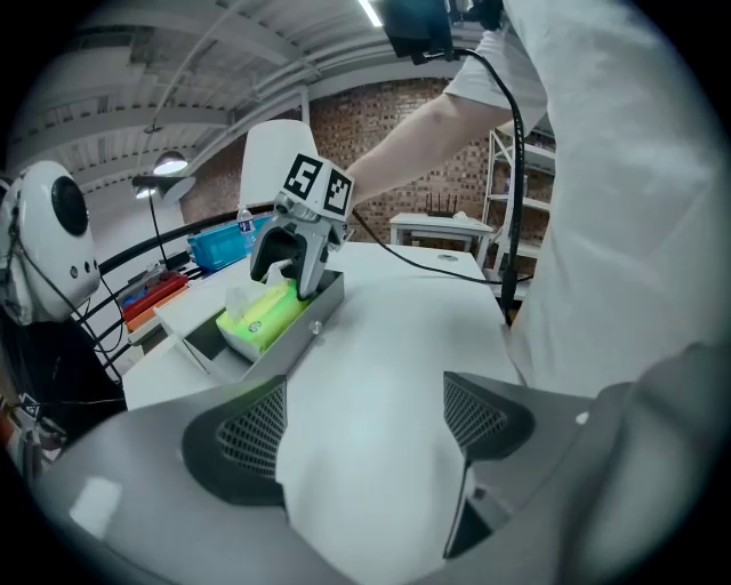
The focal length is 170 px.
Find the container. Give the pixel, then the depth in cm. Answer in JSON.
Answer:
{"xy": [308, 321], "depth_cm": 22.6}

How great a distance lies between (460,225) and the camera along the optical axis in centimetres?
122.0

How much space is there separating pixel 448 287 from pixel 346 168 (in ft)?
7.516

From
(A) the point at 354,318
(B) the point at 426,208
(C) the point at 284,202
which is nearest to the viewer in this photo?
(C) the point at 284,202

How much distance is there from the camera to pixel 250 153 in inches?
10.07

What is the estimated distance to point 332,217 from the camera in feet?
0.685

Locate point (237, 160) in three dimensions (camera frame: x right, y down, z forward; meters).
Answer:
(-2.288, -2.349, 2.197)

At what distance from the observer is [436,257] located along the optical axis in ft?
1.755

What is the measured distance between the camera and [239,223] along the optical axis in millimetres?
570

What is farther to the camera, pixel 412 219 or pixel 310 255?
pixel 412 219

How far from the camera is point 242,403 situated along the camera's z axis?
0.048 m

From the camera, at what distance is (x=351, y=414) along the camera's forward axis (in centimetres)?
15.4

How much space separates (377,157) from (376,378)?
0.305m

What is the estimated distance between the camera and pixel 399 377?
0.625ft

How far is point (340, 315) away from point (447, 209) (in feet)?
6.908

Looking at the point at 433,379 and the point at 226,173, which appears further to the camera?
the point at 226,173

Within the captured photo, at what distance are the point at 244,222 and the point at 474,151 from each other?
2270 millimetres

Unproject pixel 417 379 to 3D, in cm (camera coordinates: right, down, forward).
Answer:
(6.2, 10.5, 18.6)
